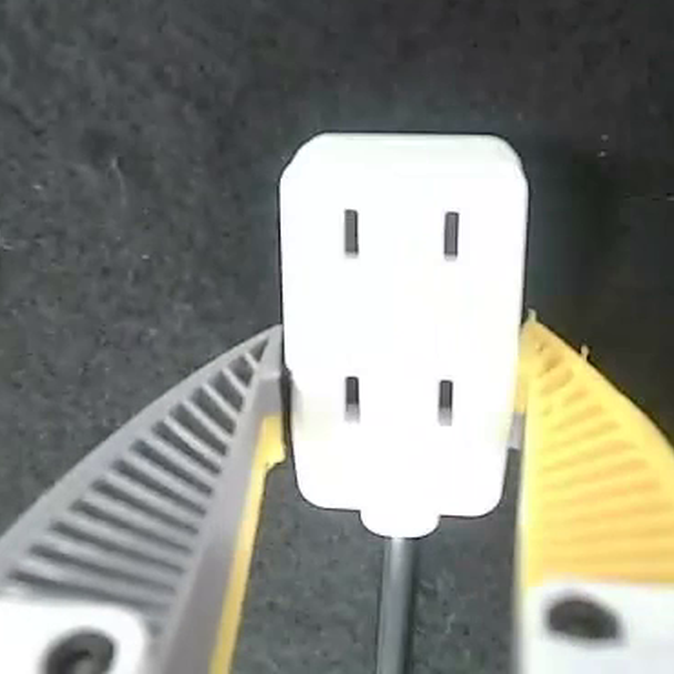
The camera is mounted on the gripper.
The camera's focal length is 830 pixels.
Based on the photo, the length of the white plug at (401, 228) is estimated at 5.6 centimetres.
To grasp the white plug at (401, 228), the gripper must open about 3.1 centimetres.
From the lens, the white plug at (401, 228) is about 10.4 centimetres away.
